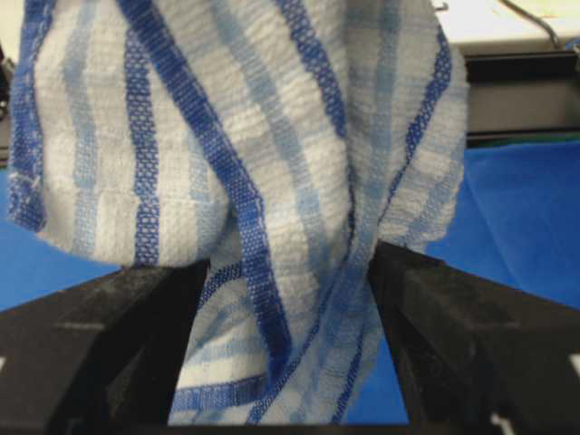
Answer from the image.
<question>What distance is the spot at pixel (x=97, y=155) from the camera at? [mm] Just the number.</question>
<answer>104</answer>
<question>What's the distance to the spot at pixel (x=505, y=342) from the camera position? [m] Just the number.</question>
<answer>0.080</answer>
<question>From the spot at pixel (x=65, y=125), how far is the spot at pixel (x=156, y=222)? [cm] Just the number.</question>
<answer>2.3</answer>
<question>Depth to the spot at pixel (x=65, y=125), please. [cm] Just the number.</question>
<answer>10.3</answer>
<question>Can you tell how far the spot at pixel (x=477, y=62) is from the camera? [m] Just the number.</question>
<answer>0.691</answer>
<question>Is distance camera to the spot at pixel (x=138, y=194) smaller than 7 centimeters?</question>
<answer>nope</answer>
